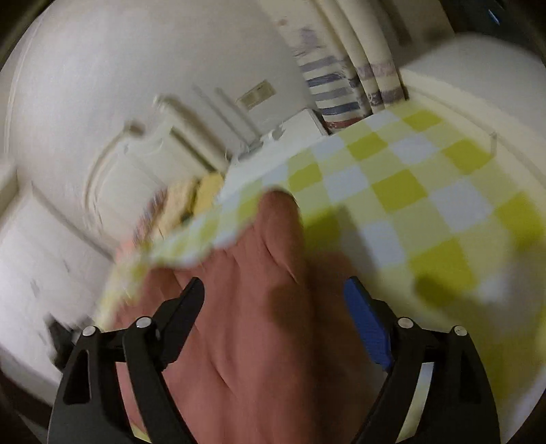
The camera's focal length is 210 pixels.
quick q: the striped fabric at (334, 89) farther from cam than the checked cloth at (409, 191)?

Yes.

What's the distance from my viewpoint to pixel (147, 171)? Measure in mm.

1133 mm.

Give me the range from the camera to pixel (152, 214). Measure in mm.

1015 mm.

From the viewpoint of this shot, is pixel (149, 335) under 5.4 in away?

Yes.

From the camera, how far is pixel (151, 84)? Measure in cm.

78.1 cm.

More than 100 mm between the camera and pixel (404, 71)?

Yes.

